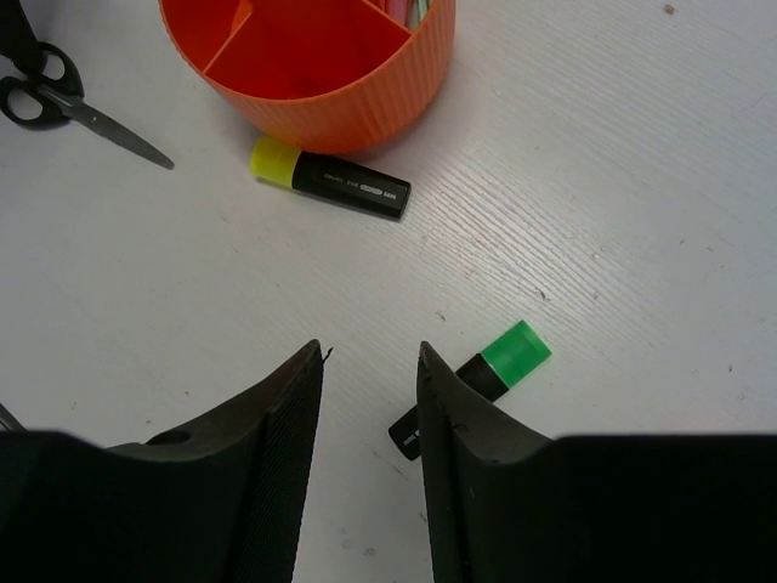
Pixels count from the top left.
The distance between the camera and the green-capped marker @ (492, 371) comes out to 271 mm.
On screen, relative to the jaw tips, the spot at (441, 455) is lower.
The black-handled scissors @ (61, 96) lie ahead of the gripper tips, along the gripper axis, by 253 mm.
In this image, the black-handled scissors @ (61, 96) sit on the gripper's left.
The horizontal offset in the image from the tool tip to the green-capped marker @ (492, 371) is 65 mm to the right.
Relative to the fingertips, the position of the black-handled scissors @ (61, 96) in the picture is higher.
